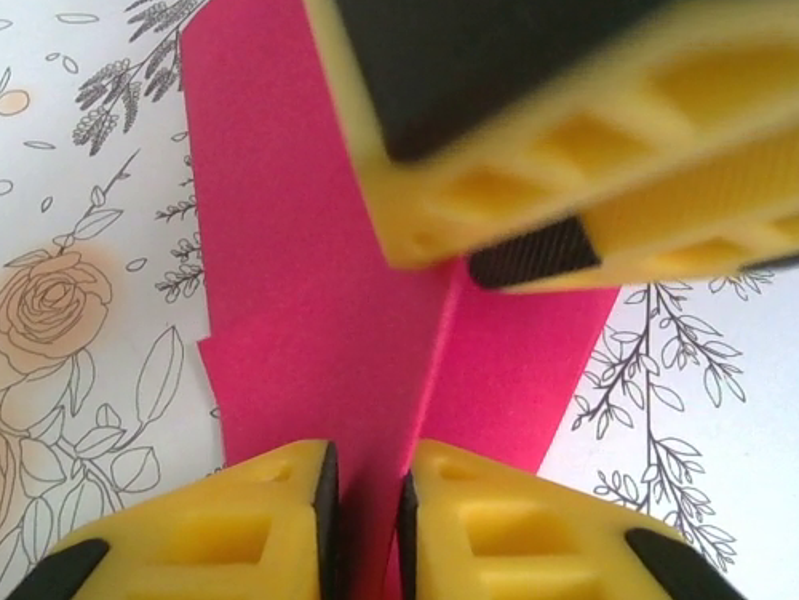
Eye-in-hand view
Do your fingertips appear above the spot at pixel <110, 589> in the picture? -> yes
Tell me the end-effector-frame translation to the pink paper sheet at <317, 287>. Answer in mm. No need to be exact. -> 9 left; 10 up; 36 forward
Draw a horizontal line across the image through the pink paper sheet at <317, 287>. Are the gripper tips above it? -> no
